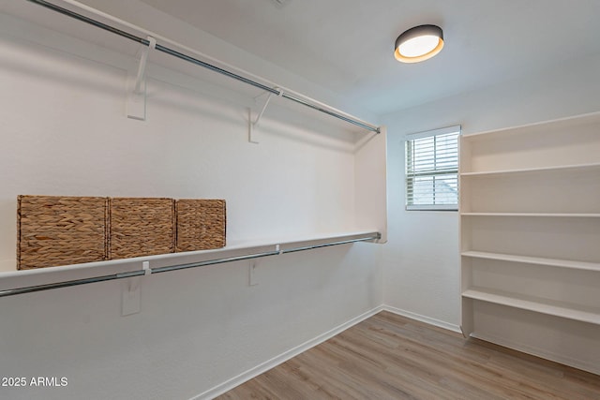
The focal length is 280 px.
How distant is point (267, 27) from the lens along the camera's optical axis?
1809mm

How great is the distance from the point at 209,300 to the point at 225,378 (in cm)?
58

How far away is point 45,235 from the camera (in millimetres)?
1115

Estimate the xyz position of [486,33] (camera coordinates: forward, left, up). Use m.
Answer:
(1.88, -1.25, 1.12)

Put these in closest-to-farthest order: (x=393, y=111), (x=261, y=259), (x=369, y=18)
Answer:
(x=369, y=18) → (x=261, y=259) → (x=393, y=111)

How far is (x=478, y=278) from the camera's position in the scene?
2742 millimetres

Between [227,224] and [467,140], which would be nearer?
[227,224]

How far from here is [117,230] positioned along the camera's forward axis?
4.25 feet

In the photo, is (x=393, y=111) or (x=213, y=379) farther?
(x=393, y=111)

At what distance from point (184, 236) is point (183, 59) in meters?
0.95

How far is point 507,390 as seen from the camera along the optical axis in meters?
1.97

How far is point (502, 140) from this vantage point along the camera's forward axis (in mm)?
2611

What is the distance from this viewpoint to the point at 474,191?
2.74m

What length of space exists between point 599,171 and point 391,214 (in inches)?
70.3

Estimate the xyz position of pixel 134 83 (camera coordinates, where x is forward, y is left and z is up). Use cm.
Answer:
(159, 94, 66)

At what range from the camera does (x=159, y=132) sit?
5.64ft

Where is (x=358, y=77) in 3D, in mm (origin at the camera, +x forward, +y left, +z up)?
(2523, -529, 1109)

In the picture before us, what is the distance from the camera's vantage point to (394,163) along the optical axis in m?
3.41

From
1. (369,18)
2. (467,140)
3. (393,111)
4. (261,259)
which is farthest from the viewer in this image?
(393,111)

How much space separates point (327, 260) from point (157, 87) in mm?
2021

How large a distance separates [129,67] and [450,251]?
3176 mm

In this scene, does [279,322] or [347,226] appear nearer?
[279,322]

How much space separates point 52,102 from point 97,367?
4.51ft
